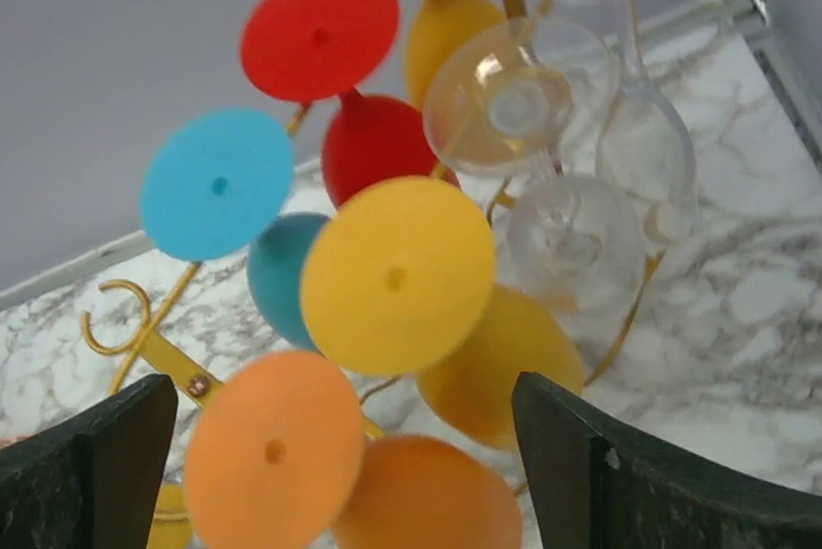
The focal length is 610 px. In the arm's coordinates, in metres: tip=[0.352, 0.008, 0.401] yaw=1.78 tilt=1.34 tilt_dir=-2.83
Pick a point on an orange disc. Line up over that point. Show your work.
Orange disc: at (275, 450)
Where the gripper would land: (506, 488)
Offset right in the picture ≈ -0.053 m
Offset up in the picture ≈ 0.000 m
Picture right, in the arm's axes = (cos(yaw), sin(yaw)) = (cos(1.78), sin(1.78)) = (-0.208, 0.978)
Picture up, in the arm's axes = (-sin(yaw), cos(yaw)) = (-0.978, -0.208)
Move = offset right * picture right + offset up * picture up = -0.053 * (-0.208, 0.978) + 0.000 * (-0.978, -0.208) = (0.011, -0.052) m
New position = tip + move = (0.352, 0.008) + (0.011, -0.052) = (0.363, -0.044) m
Distance to move = sqrt(0.011^2 + (-0.052)^2) = 0.053 m
Lined up before the move (within 0.02 m)? 0.053 >= 0.02, so no
